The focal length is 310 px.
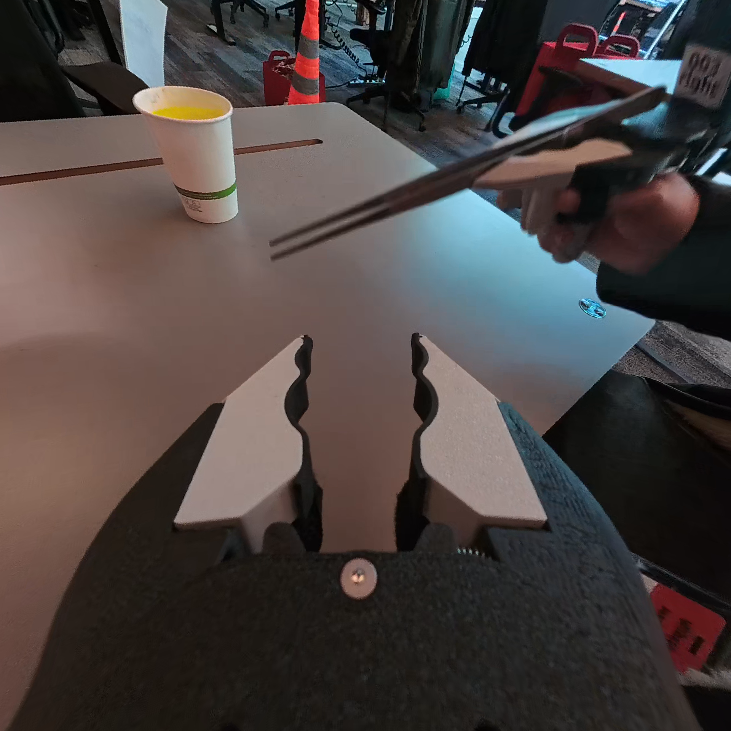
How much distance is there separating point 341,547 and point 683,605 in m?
0.238

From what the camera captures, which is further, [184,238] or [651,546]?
[184,238]

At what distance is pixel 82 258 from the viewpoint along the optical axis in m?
0.317

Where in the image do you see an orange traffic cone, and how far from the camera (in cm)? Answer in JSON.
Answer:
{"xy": [306, 59], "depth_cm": 129.7}

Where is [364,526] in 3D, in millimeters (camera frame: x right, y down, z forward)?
(0, 113, 216)

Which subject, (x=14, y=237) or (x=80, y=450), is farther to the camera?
(x=14, y=237)

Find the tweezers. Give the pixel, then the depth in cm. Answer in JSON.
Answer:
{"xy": [375, 205], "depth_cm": 23.0}

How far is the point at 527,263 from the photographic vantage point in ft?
1.422

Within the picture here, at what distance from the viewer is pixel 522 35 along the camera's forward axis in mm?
2250

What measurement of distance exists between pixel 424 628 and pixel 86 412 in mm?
287

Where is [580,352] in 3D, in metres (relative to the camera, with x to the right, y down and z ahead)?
(0.243, -0.015, 0.347)

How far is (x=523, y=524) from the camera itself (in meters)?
0.062

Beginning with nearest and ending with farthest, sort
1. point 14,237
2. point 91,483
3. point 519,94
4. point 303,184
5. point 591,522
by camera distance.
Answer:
point 591,522
point 91,483
point 14,237
point 303,184
point 519,94

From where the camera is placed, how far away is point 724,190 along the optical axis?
0.765 ft

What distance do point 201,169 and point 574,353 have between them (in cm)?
45.1

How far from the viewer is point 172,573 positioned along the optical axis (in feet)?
0.176

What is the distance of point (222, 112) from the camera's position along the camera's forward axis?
0.329m

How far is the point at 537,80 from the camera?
1.369m

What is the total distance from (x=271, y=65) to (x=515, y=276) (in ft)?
9.212

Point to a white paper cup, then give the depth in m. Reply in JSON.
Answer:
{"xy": [198, 158], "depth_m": 0.313}

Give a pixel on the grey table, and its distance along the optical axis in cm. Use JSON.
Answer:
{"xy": [118, 276], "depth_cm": 31.0}
